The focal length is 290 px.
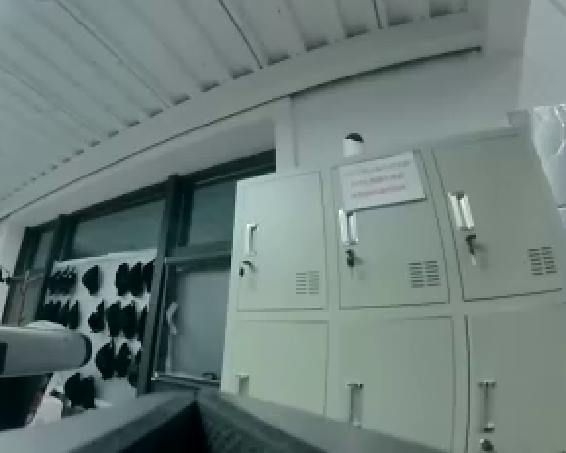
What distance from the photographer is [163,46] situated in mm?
1524

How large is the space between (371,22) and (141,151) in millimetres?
1768

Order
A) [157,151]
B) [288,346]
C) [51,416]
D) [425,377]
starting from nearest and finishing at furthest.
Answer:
[425,377] < [288,346] < [51,416] < [157,151]

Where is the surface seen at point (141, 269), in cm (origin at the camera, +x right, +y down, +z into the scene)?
(-103.5, 32.2, 199.8)

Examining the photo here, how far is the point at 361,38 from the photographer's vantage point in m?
1.58

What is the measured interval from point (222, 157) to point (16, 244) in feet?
10.59

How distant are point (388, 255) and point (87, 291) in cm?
249.0

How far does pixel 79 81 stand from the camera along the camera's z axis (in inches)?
63.24

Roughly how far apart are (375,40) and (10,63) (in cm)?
231.8

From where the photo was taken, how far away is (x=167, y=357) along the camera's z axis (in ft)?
5.50

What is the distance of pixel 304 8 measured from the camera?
4.720 ft

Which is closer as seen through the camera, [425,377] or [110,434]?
[110,434]

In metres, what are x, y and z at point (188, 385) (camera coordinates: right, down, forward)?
(-0.504, 0.925, 1.505)

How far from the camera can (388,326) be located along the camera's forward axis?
0.69m

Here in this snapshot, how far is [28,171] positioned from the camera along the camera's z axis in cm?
242.2

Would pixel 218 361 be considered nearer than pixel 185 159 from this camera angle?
Yes

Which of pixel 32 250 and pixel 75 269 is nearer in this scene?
pixel 75 269

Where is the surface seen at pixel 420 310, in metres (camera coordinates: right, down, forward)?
(0.327, 0.190, 0.684)

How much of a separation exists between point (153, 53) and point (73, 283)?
216.1 centimetres

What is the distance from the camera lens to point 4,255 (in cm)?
268.7

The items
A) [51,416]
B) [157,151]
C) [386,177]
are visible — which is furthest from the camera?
[157,151]

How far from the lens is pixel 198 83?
181.7 centimetres

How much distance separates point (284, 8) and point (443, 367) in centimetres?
169.2
